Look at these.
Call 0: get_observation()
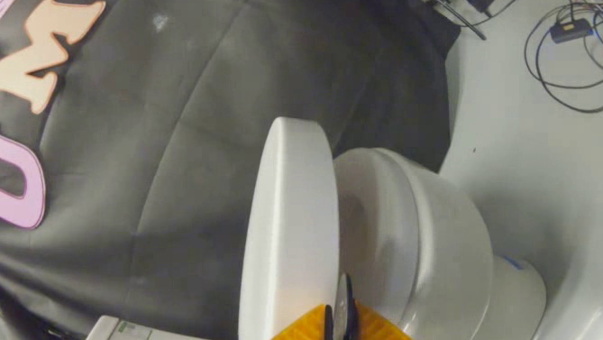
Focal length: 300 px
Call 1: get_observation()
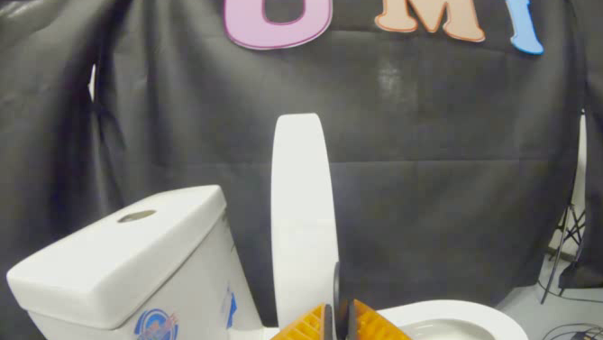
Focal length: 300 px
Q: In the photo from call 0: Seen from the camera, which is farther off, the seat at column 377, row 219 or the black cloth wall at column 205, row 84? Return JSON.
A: {"value": "black cloth wall"}
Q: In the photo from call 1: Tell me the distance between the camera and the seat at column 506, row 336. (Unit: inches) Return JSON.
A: {"value_in": 12.5}
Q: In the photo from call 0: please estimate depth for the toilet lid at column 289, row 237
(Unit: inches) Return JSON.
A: {"value_in": 5.4}
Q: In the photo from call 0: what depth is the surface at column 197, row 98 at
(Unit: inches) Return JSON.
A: {"value_in": 24.9}
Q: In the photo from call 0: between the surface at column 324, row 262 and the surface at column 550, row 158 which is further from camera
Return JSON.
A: {"value": "surface at column 550, row 158"}
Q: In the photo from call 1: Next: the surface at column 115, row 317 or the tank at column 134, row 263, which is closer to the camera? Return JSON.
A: {"value": "surface at column 115, row 317"}
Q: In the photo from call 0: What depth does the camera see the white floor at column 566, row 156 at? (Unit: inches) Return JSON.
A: {"value_in": 15.8}
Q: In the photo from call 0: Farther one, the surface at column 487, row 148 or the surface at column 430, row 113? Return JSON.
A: {"value": "surface at column 430, row 113"}
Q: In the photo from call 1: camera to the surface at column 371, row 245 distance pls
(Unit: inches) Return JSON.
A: {"value_in": 28.8}
